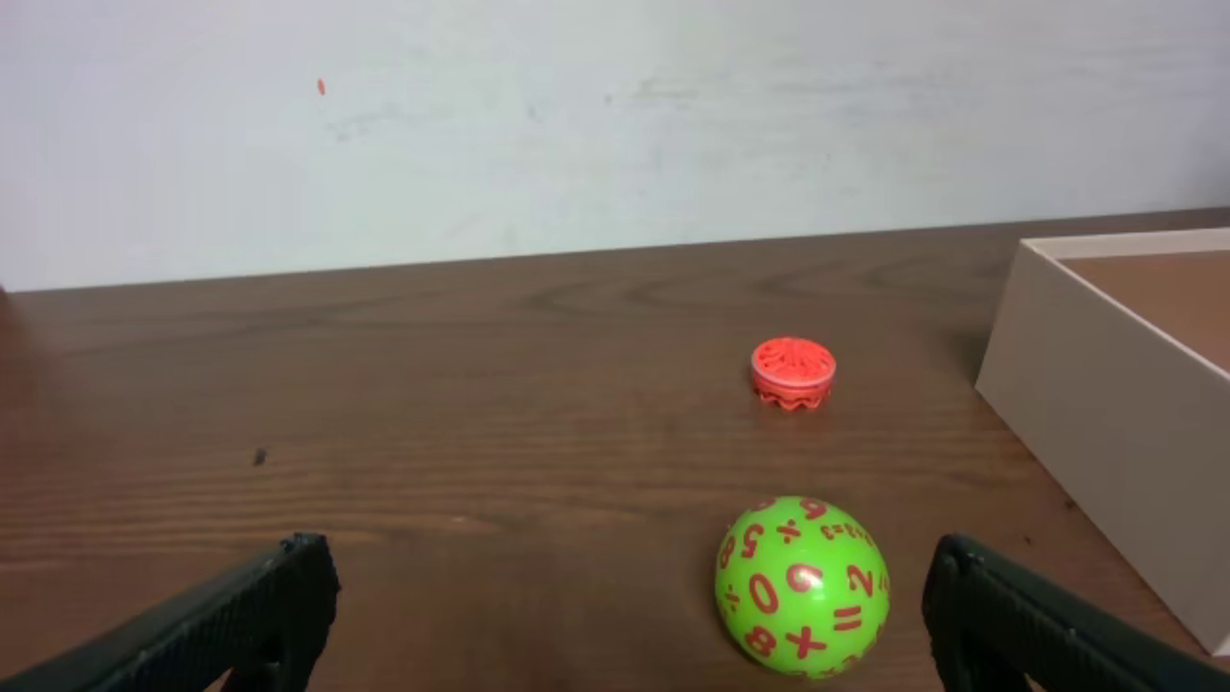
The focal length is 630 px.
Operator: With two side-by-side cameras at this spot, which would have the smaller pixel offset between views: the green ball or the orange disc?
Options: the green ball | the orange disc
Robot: the orange disc
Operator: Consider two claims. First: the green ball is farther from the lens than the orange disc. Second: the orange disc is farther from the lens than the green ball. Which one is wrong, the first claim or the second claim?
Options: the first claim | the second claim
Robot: the first claim
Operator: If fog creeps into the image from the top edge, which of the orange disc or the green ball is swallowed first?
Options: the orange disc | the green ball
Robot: the orange disc
